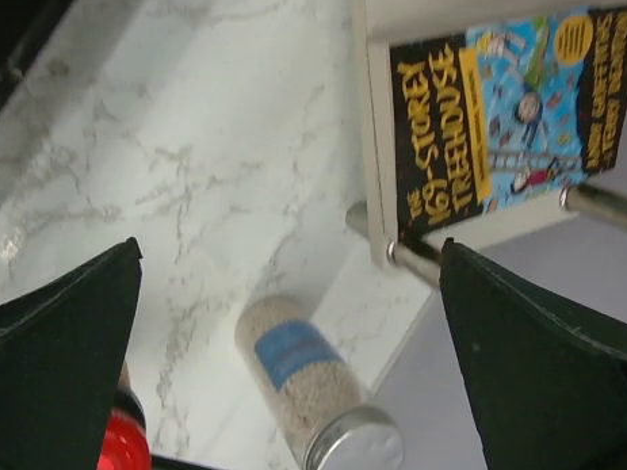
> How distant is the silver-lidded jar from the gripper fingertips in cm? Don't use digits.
Twenty centimetres
